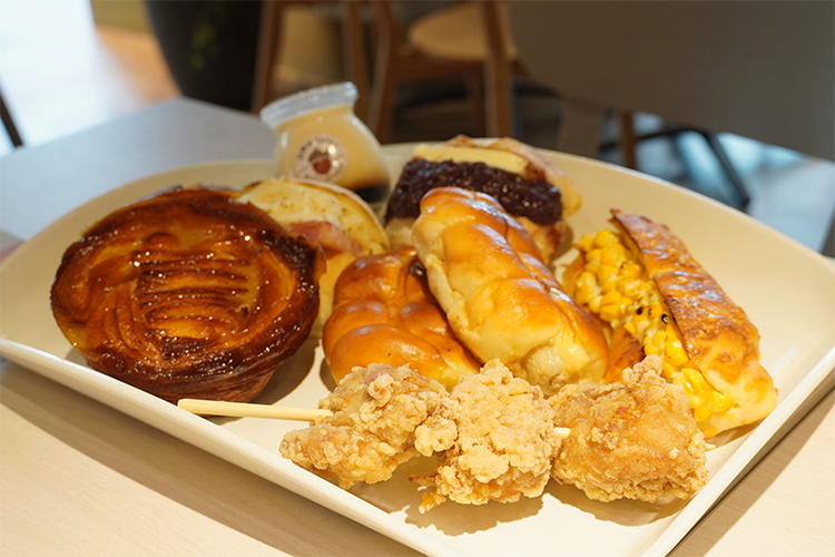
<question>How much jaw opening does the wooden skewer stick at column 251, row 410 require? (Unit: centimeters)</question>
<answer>0.4 centimetres</answer>
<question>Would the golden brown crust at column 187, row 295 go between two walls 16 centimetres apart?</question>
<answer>yes</answer>
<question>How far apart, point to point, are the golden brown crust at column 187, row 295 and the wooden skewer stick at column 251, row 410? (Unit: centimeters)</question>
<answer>7.7 centimetres</answer>
